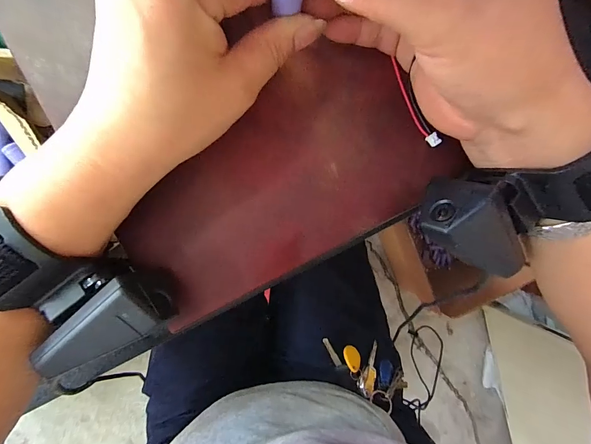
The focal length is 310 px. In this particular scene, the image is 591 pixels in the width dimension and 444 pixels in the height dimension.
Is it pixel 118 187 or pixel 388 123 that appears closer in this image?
pixel 118 187

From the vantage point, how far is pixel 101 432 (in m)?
1.103

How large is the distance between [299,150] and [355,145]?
0.033 meters

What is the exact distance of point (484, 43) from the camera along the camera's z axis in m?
0.110

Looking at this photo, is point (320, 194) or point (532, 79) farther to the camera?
point (320, 194)

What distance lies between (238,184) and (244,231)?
0.091 feet

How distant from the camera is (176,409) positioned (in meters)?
0.380

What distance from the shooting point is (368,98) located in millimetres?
179

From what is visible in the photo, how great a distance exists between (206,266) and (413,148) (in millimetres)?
138

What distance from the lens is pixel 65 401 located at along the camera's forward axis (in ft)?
3.485

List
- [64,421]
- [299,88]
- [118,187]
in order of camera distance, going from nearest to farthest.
[118,187] → [299,88] → [64,421]

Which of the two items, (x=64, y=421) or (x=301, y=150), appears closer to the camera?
(x=301, y=150)

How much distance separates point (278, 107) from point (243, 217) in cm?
6.7

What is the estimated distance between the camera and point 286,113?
0.178 meters

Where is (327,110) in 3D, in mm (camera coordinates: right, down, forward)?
(18, -63, 176)

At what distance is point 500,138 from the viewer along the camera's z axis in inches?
5.54

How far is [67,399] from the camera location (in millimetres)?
1051

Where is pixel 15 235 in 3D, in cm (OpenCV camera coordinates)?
(-11.7, 0.6, 13.0)

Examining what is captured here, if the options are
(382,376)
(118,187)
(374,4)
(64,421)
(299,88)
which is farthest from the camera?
(64,421)

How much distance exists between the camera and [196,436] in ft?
1.157

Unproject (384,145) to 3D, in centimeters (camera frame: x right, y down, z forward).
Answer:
(5.2, -4.5, 18.1)

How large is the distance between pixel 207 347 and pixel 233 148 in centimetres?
30.3

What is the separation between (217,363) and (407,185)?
0.334 metres
